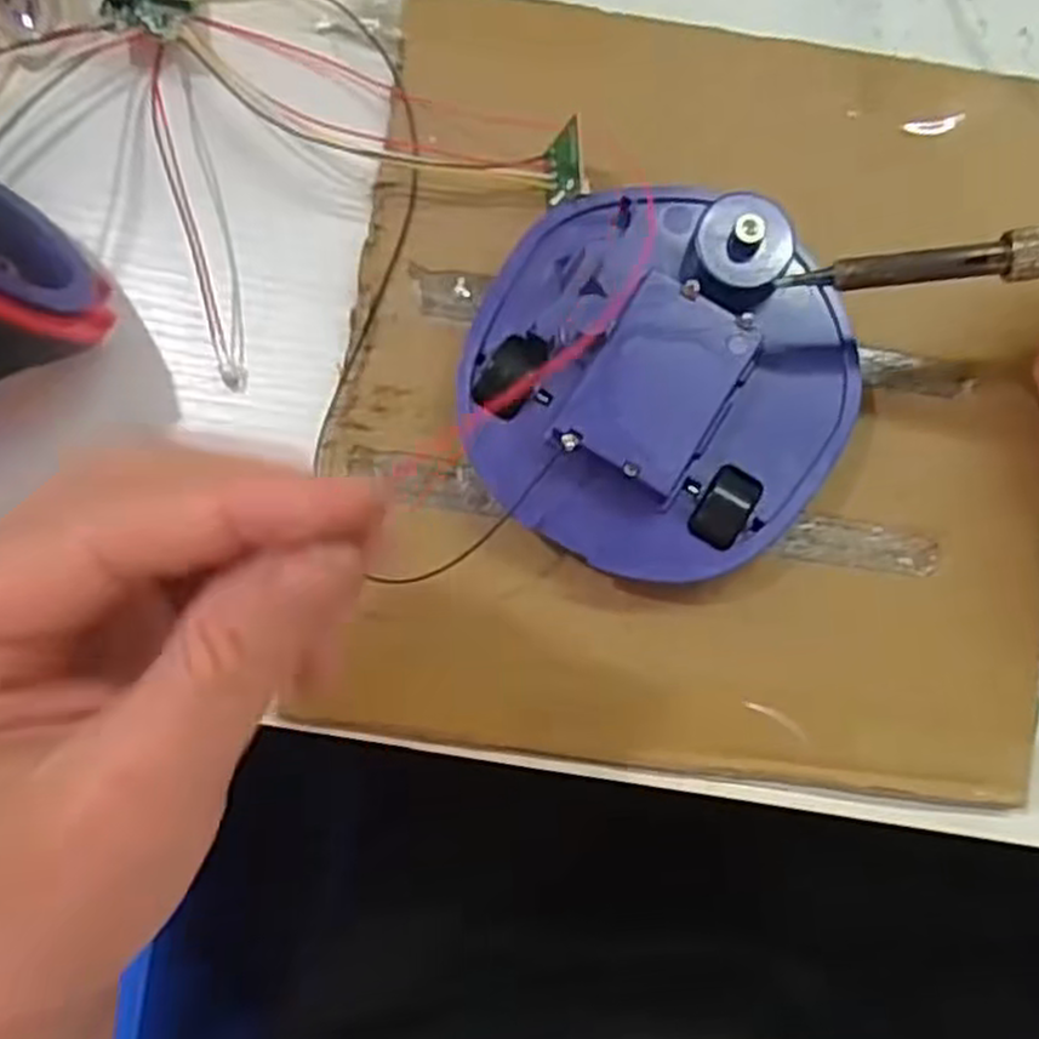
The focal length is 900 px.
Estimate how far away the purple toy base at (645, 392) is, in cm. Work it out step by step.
Opposite edges: (455, 386), (863, 386)
Physical size ≈ 11.4 cm
Apparent size = 863 - 455 = 408 px
Distance from the camera = focal length · physical size / apparent size = 900 · 11.4 / 408 = 25.1 cm
